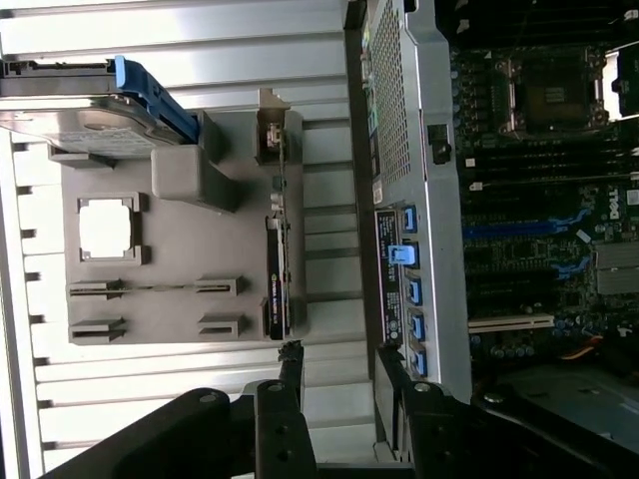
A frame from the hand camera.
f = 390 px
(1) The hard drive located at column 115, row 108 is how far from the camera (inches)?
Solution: 8.5 inches or so.
